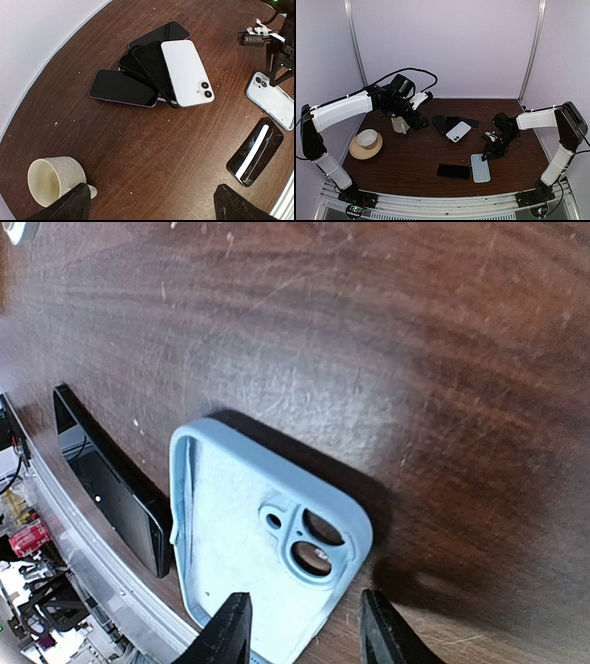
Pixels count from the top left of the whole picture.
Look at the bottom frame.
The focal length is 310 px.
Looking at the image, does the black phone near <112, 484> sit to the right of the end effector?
no
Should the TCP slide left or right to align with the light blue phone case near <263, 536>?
left
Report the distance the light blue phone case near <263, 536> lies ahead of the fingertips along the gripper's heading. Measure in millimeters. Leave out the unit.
24
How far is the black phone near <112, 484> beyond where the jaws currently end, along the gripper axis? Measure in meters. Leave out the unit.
0.072
